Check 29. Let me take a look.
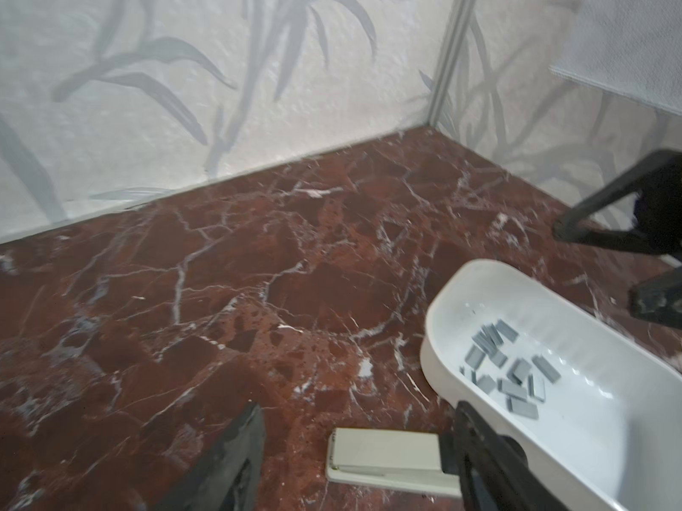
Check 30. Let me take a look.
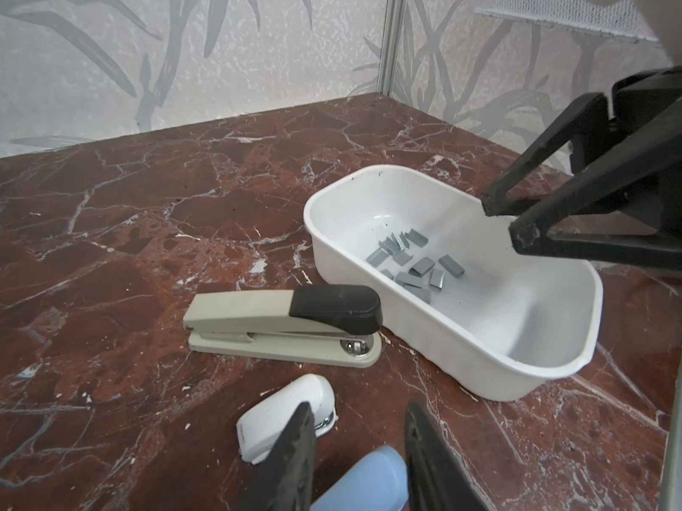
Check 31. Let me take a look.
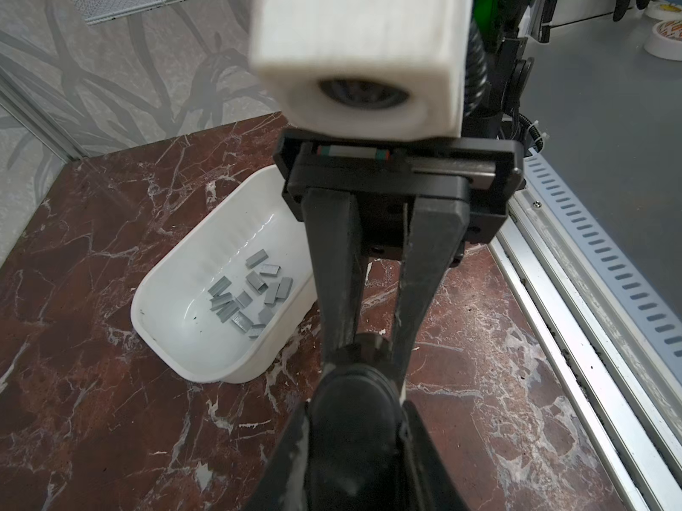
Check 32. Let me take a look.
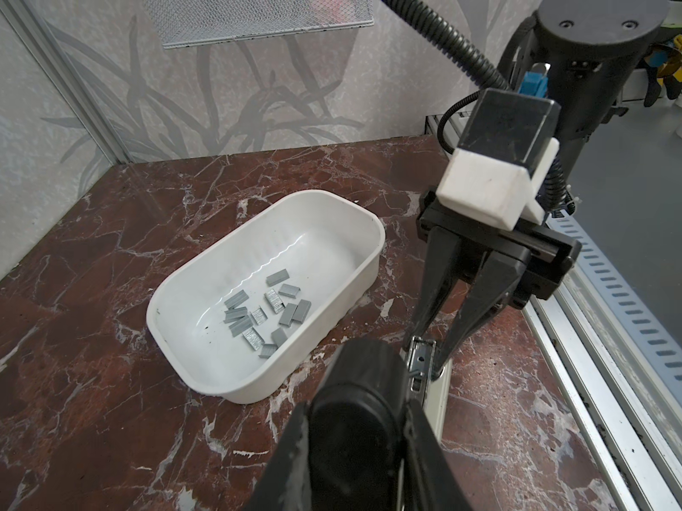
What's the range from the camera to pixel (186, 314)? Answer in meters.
~0.337 m
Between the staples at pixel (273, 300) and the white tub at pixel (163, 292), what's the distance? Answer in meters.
~0.113 m
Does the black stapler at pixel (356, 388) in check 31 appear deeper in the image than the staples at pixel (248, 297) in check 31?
No
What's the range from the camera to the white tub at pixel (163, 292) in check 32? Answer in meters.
~0.310 m
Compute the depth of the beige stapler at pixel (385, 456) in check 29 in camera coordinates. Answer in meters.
~0.216 m
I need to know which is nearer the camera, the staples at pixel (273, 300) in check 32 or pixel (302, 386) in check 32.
Pixel (302, 386) in check 32
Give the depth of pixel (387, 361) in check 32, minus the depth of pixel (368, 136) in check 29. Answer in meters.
-0.583 m
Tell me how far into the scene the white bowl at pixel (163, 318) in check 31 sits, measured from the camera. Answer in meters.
~0.329 m
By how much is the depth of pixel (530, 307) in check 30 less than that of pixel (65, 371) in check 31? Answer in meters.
0.075 m
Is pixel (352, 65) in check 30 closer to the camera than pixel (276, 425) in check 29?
No
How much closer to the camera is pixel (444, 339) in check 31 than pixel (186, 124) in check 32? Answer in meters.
0.384 m
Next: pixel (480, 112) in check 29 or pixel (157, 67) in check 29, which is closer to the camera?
Pixel (157, 67) in check 29
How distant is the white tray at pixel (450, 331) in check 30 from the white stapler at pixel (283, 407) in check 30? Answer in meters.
~0.114 m
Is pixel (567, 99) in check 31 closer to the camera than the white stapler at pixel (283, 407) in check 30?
No
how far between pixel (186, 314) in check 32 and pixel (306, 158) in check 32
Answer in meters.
~0.370 m
